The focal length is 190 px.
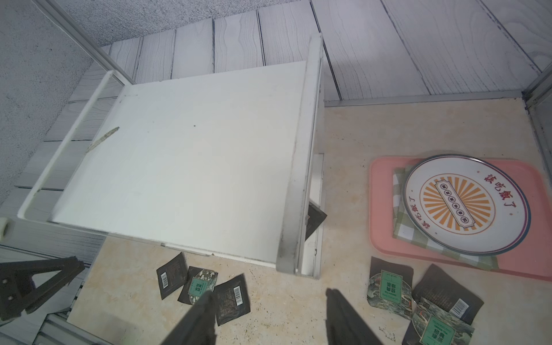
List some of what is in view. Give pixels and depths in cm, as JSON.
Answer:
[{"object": "round plate", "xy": [466, 206], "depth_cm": 38.6}]

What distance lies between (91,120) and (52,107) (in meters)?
0.496

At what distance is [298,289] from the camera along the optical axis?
1.391ft

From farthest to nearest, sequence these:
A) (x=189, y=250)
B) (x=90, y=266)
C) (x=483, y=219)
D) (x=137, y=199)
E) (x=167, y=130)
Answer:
(x=90, y=266) → (x=483, y=219) → (x=167, y=130) → (x=137, y=199) → (x=189, y=250)

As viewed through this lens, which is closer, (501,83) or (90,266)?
(501,83)

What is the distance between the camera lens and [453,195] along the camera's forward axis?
1.308ft

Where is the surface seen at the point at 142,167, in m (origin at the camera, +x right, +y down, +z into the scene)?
(-0.141, -0.016, 0.210)

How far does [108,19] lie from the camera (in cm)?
52.0

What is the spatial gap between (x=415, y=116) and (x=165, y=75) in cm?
76.7

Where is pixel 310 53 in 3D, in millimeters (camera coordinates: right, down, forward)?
(35, -108, 173)

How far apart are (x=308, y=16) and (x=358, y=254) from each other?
0.506m

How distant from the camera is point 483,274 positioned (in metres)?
0.352

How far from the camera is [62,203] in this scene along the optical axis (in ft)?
0.731

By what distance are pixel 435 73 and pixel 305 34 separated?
33.7 cm

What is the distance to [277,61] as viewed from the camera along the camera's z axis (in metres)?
0.531

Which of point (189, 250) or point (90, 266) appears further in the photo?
point (90, 266)

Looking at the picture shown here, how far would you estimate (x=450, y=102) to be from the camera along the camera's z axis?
493 mm

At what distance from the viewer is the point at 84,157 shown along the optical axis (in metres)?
0.245
